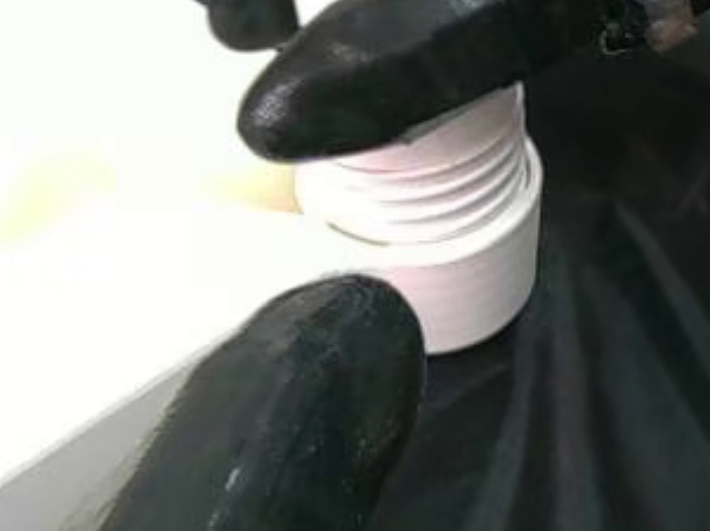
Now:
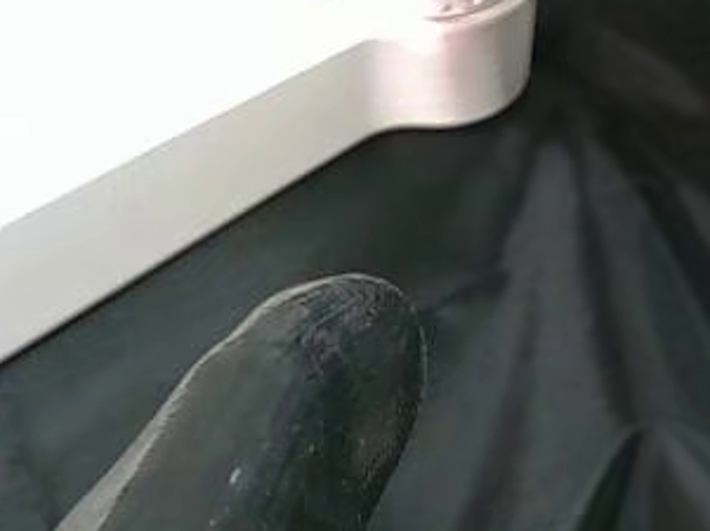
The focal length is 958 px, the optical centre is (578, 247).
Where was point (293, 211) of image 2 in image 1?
hidden
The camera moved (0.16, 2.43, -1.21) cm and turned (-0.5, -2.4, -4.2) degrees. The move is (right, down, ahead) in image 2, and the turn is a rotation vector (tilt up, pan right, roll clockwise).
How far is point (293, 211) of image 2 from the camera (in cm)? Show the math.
Match in image 1: hidden, so can't triangulate
Depth: about 22.9 cm
